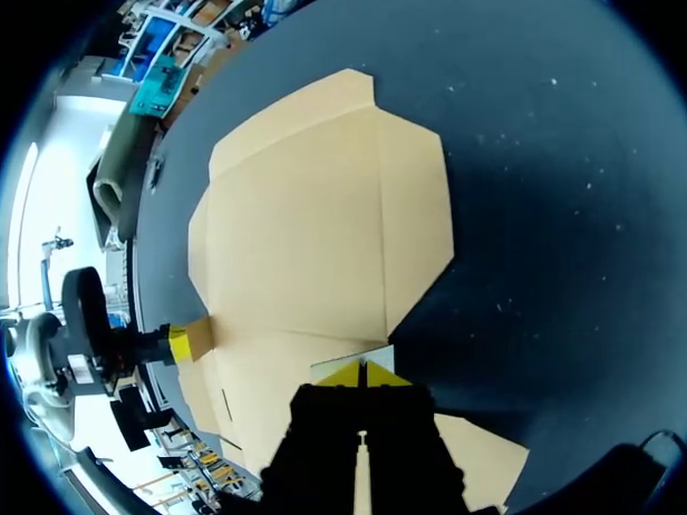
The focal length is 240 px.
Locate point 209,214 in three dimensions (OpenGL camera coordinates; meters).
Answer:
(-0.139, 0.046, -0.210)

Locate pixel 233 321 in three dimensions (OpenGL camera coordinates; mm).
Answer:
(-96, -54, -182)

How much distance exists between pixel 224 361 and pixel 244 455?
143 mm

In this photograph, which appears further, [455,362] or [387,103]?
[387,103]

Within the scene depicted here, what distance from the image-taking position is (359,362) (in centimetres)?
10.3

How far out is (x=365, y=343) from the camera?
11.9cm

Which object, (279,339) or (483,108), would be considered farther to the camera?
(279,339)

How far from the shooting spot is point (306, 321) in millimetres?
140

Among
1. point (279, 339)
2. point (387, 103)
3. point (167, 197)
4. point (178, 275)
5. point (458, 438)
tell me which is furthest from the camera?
point (167, 197)

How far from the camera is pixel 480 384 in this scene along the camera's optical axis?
87 mm

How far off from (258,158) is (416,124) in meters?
0.127

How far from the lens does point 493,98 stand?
8.6 centimetres

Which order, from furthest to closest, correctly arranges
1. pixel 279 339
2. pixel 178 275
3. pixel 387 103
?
1. pixel 178 275
2. pixel 279 339
3. pixel 387 103

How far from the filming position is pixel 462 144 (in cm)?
9.7

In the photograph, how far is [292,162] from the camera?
0.496 feet

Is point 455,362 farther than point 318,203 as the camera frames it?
No

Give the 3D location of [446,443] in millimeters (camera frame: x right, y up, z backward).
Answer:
(56, -102, -90)

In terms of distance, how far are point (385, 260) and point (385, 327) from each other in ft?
0.112

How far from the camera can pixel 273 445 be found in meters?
0.163

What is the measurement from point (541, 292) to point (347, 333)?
10.3cm

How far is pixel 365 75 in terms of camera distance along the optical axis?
125 millimetres

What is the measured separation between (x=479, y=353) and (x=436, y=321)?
2.7cm

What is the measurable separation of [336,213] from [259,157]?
9.6cm
